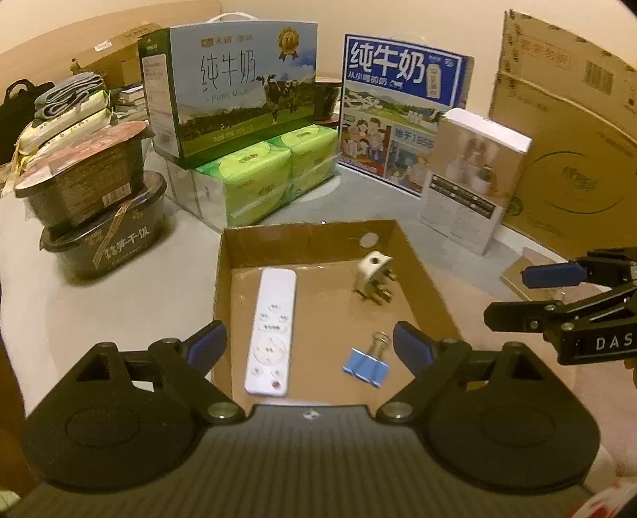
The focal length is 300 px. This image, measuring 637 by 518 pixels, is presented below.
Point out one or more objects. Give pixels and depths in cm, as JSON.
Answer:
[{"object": "long white plastic remote control", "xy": [272, 331], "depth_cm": 28.7}, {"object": "shallow open-topped brown cardboard tray", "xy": [307, 239], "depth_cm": 35.7}, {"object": "milk cartons", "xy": [243, 80], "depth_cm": 36.4}, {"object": "white three-pin plug adapter", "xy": [372, 275], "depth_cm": 31.9}, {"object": "small blue metal binder clip", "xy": [368, 365], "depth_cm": 26.5}]

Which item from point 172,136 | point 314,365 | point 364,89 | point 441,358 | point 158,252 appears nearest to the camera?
point 441,358

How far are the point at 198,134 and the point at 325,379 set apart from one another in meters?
0.338

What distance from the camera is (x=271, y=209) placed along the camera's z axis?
456mm

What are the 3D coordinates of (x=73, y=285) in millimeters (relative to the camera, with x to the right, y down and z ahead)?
(-347, 47, 328)

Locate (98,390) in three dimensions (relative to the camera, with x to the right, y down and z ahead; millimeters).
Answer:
(-54, 35, 55)

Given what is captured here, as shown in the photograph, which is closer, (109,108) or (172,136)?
(172,136)

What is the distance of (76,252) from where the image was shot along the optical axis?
11.60 inches

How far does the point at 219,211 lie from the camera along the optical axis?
396 millimetres

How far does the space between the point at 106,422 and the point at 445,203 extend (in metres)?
0.464

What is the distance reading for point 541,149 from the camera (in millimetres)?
366

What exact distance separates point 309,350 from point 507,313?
0.642ft

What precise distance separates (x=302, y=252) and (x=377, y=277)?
0.321ft

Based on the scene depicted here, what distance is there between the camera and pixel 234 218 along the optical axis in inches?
15.62

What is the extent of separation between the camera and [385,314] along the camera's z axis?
12.91 inches

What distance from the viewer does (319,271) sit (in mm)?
372

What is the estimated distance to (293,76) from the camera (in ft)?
1.407

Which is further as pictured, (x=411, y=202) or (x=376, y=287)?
(x=411, y=202)
